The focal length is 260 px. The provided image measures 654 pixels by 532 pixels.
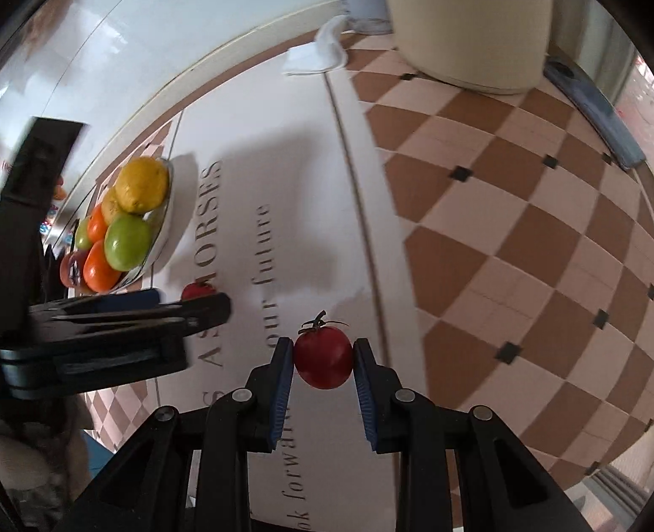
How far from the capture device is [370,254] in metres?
0.162

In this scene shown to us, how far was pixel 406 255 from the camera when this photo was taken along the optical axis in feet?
0.506

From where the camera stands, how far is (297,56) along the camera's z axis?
0.755 ft

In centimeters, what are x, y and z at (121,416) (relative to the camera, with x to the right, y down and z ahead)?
(-27.0, 19.3, 21.6)

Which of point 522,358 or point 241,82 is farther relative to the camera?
point 241,82

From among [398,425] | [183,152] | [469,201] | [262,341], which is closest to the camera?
[398,425]

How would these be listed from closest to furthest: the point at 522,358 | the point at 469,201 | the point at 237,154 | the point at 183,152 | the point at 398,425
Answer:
1. the point at 398,425
2. the point at 522,358
3. the point at 469,201
4. the point at 237,154
5. the point at 183,152

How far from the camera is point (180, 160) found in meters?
0.266

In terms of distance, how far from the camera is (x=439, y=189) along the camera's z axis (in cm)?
15.6

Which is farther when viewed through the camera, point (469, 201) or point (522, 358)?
point (469, 201)

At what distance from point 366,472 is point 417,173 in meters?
0.202

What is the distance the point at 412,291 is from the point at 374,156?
0.330 feet

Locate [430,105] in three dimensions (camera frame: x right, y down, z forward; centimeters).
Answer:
(8.5, -13.2, 17.3)

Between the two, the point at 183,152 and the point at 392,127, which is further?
the point at 183,152

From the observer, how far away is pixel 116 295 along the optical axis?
145 millimetres

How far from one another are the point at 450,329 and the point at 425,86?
200mm

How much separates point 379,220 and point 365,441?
5.57 inches

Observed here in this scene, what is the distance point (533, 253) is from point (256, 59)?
399 millimetres

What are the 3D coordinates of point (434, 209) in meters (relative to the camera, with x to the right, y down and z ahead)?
(0.069, -0.037, 0.155)

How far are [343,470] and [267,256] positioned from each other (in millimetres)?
160

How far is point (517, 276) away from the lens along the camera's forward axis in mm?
128

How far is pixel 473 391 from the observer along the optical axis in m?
0.121

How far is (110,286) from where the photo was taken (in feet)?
0.719
